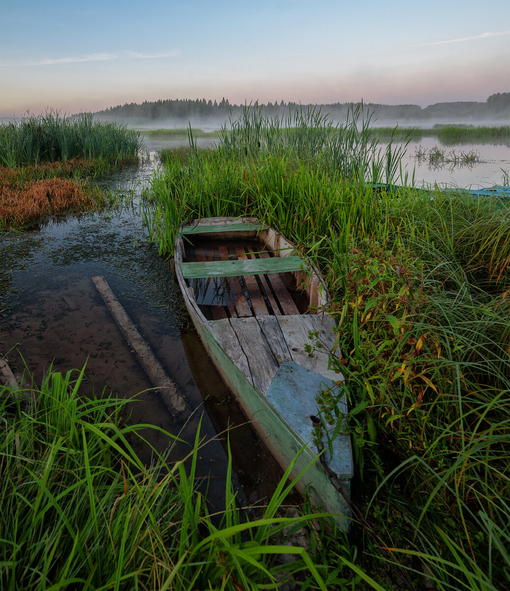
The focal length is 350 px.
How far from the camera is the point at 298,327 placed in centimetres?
215

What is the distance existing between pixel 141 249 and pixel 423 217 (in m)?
3.47

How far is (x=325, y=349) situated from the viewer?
1938mm

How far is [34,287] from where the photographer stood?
145 inches

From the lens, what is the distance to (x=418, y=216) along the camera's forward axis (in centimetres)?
304

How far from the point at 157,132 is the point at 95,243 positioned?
27989 millimetres

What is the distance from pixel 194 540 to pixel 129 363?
5.71 feet

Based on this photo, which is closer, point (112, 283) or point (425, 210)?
point (425, 210)

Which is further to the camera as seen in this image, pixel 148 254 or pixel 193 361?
pixel 148 254

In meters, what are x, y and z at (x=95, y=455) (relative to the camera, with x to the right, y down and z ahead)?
(-0.64, 0.64, 1.40)

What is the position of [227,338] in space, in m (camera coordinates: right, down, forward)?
(-0.16, 0.26, 2.06)

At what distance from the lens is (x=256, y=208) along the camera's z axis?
425cm

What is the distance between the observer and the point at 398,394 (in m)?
1.52

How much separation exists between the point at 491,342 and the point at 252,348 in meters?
1.14

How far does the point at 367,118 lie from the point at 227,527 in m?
4.39

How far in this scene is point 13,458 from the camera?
4.42ft

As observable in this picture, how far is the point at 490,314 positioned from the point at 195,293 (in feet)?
8.02

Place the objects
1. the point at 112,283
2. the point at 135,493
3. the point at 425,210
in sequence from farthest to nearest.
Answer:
the point at 112,283
the point at 425,210
the point at 135,493

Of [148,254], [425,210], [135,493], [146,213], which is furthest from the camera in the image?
[146,213]

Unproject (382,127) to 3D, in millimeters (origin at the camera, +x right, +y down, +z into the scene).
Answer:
(9315, -12282, 25453)

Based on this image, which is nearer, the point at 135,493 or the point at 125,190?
the point at 135,493

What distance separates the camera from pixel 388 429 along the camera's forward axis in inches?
64.0

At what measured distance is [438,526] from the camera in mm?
1246
